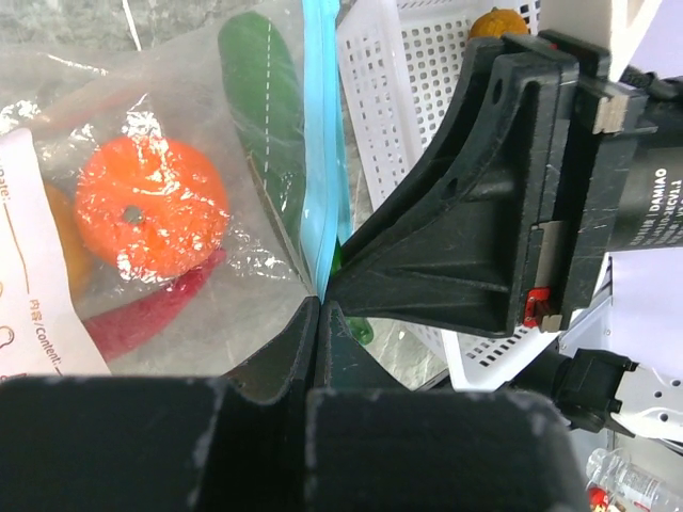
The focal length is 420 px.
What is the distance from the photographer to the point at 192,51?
0.903 ft

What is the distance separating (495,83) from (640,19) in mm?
37

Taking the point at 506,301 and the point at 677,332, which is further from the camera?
the point at 677,332

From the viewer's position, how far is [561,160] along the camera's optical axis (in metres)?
0.122

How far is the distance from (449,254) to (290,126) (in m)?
0.203

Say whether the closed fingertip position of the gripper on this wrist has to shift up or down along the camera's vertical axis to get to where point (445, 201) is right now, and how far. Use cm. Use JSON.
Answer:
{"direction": "up", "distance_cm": 3.7}

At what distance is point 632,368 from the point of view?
1.469 ft

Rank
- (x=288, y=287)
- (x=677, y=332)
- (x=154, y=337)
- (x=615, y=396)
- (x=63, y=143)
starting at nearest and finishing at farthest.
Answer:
(x=63, y=143), (x=154, y=337), (x=288, y=287), (x=615, y=396), (x=677, y=332)

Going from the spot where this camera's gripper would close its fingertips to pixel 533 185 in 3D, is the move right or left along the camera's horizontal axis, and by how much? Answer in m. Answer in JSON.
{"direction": "right", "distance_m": 0.065}

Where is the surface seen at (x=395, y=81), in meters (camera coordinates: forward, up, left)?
(0.251, 0.107, -0.034)

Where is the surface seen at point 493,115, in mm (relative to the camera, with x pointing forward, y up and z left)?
(124, 43, -46)

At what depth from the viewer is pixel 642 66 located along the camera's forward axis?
0.576 metres

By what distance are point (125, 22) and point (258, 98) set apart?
9.3cm

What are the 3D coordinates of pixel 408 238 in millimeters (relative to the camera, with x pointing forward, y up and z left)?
(156, 8, -25)

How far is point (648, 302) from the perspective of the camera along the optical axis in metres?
0.690

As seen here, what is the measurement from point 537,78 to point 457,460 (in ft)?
0.365

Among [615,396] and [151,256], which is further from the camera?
[615,396]

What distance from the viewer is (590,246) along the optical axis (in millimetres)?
132

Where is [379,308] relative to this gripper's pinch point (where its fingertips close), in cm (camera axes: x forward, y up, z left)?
(3.0, -0.4, -2.3)

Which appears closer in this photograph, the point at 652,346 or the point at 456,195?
the point at 456,195

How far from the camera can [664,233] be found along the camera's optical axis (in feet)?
0.457

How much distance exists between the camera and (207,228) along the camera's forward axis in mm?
259

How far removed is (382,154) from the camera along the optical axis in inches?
12.40

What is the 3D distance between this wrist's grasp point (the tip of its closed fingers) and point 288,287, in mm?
197

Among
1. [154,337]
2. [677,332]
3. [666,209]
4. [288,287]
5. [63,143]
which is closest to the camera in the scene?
[666,209]

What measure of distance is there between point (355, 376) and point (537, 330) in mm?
366

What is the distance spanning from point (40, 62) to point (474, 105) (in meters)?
0.236
